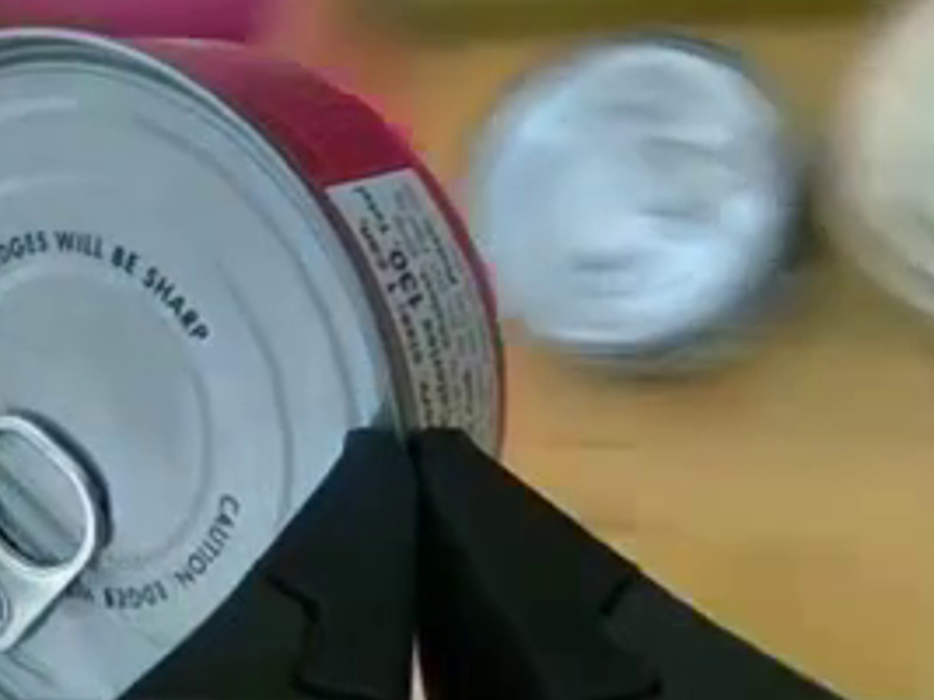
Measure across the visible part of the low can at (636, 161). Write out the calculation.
Actual span ~ 8.5 cm
Edge pixels: (636, 40), (636, 365)
Span in the image = 365 - 40 = 325 px
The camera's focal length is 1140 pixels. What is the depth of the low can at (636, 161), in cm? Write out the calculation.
Depth = focal length * actual span / span in the image = 1140 * 8.5 / 325 = 29.8 cm
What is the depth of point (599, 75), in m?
0.30
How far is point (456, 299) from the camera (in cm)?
12.2
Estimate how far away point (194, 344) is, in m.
0.12
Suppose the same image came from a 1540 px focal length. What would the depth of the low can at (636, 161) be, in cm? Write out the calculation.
Depth = focal length * actual span / span in the image = 1540 * 8.5 / 325 = 40.3 cm
